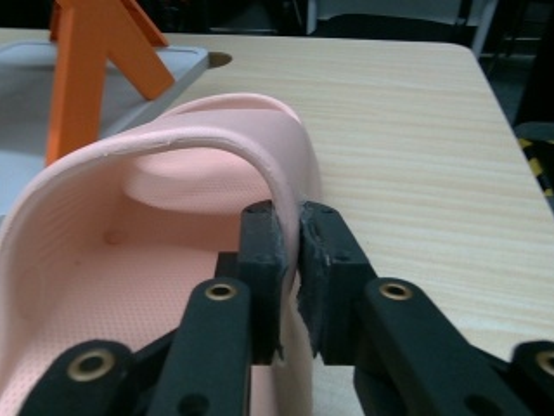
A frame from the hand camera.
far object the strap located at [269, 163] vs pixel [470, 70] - pixel [470, 70]
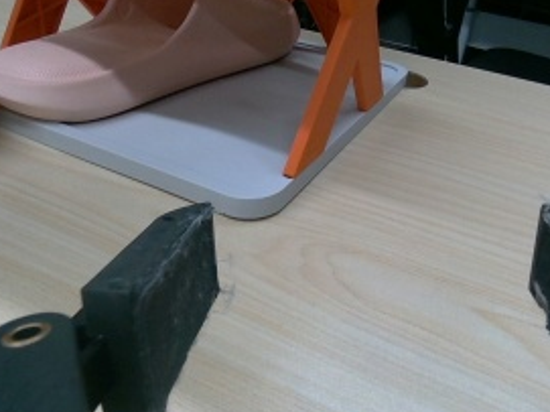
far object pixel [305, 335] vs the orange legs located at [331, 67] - the orange legs located at [331, 67]
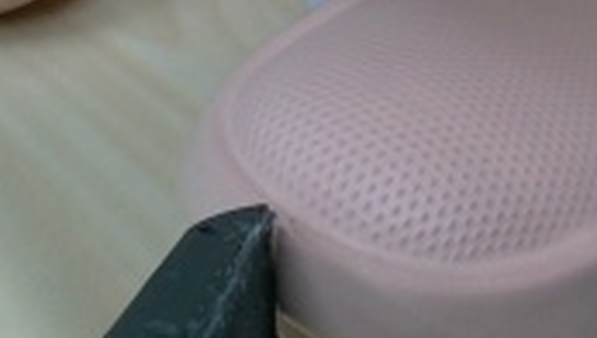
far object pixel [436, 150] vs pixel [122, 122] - pixel [122, 122]
